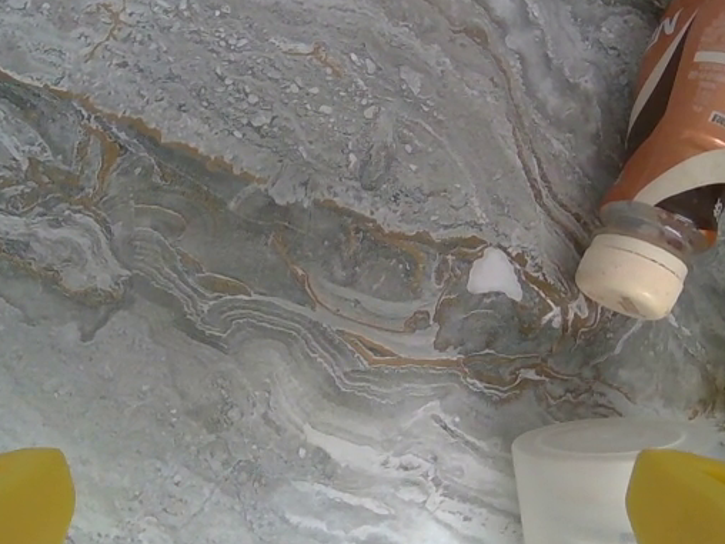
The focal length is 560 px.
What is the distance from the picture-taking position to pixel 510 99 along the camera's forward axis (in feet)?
0.694

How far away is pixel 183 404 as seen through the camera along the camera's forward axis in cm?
16.4

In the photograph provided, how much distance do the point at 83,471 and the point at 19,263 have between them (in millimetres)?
62

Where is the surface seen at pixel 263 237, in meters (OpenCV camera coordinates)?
(-0.032, -0.011, 0.178)

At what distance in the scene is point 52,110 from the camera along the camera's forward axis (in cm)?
16.4

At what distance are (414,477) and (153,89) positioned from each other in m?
0.150

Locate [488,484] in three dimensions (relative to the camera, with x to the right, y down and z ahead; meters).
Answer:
(0.042, 0.071, 0.189)

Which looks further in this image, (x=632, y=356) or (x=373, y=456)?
(x=632, y=356)

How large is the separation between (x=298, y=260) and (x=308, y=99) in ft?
0.181

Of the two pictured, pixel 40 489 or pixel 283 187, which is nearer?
pixel 40 489

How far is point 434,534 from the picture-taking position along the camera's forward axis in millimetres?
181

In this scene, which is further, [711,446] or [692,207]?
[711,446]

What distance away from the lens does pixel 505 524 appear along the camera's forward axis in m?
0.189

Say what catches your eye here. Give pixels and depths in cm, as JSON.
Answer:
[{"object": "brown-labelled bottle", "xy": [711, 70], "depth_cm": 18.4}]

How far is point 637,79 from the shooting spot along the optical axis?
0.214 m

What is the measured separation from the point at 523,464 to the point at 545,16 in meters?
0.169

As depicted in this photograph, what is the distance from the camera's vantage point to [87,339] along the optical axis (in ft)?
0.522

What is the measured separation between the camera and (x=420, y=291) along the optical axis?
0.191 metres
